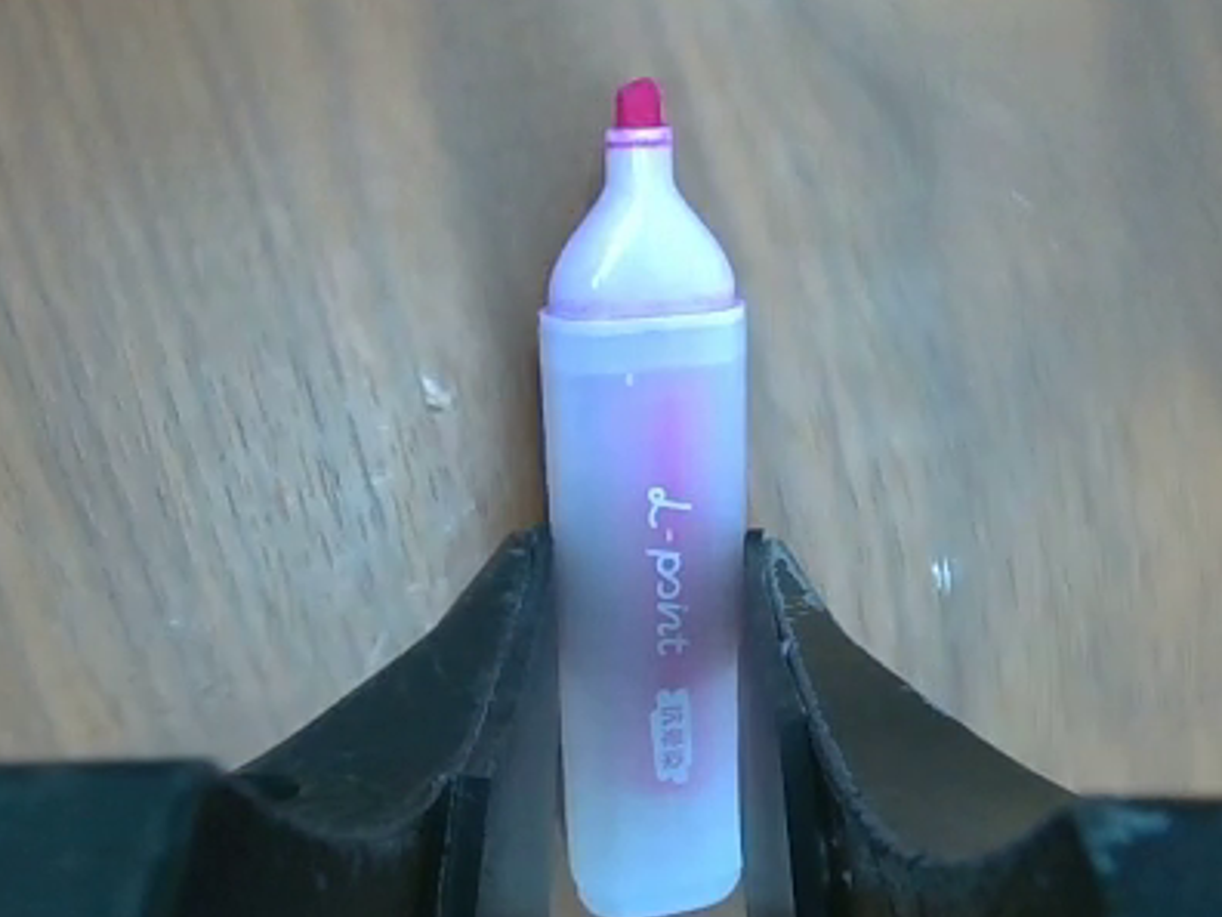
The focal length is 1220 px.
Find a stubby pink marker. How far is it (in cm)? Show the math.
Position in the image: (646, 313)
Endpoints: (550, 500), (745, 500)
Apparent span = 745 - 550 = 195 px
Actual span ~ 2.3 cm
Distance from the camera = focal length * actual span / apparent span = 1220 * 2.3 / 195 = 14.4 cm
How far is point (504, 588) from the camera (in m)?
0.122
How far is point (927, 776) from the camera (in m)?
0.079
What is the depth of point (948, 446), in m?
0.160
